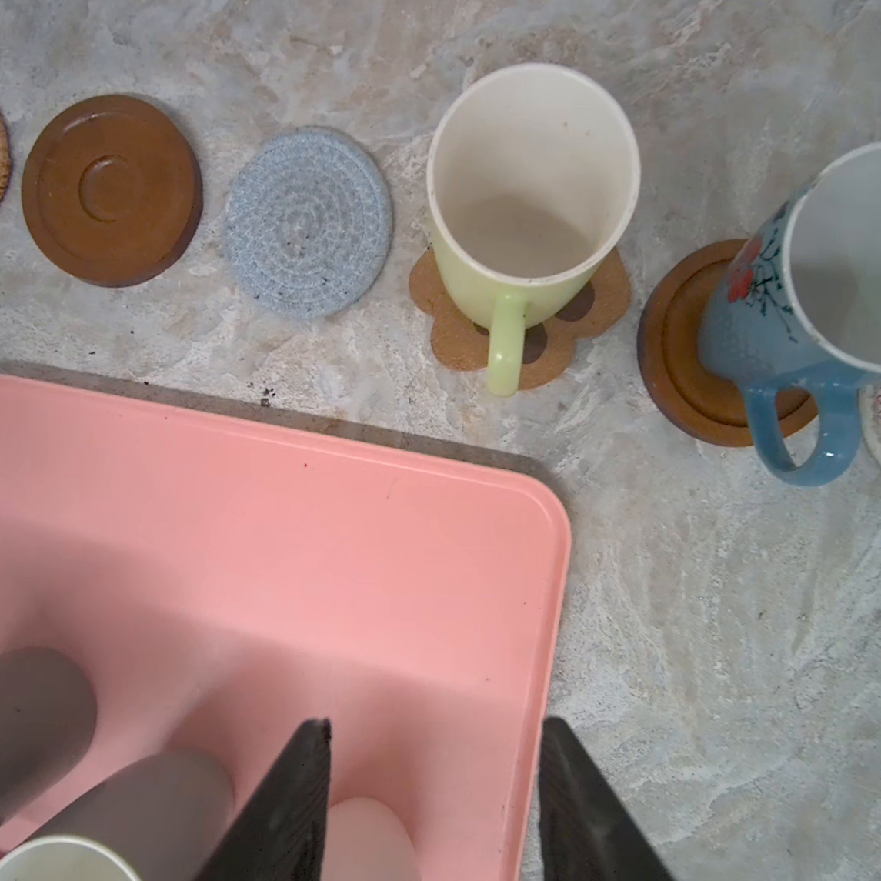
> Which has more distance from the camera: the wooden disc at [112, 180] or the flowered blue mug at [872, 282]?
the wooden disc
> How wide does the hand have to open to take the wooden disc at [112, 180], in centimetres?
approx. 10.8 cm
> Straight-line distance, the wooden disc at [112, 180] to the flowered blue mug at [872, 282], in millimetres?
approx. 416 mm
